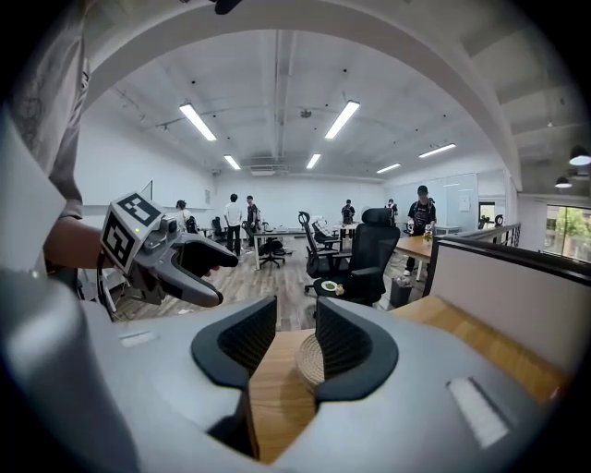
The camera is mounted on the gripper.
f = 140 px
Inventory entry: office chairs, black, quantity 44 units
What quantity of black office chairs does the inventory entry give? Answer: The entry gives a quantity of 44 units.
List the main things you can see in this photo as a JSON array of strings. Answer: ["gripper jaws", "second gripper", "cube with black-and-white markers", "office chairs", "desks", "people", "ceiling lights", "partition", "window"]
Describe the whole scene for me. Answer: This is a fisheye view of a bright, white-walled room with long ceiling lights, desks and office chairs, where several people are standing in the background. In the foreground, dark ribbed gripper jaws reach over a wooden surface. On the left, someone's arm is beside another gripper that carries a cube with black-and-white markers.
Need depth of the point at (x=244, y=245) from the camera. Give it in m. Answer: 5.264 m.
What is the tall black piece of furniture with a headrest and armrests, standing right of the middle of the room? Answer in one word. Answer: Chair
